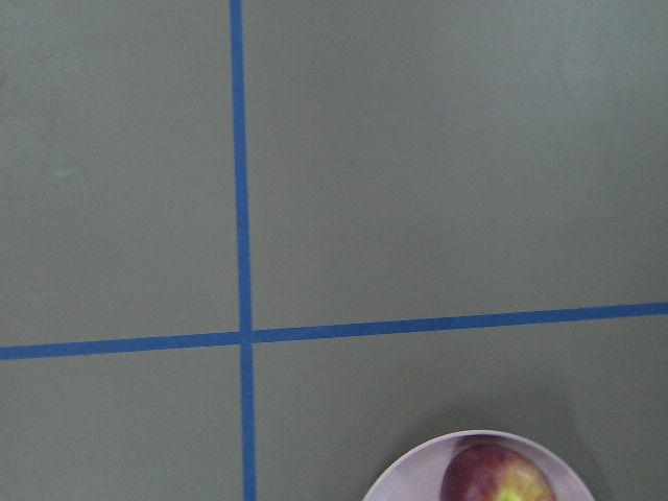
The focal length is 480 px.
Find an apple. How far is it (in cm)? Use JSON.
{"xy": [487, 472], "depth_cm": 32.3}
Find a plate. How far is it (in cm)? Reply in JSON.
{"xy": [413, 477], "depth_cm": 37.4}
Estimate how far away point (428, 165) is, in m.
0.411
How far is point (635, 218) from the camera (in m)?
0.414
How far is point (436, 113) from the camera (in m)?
0.416
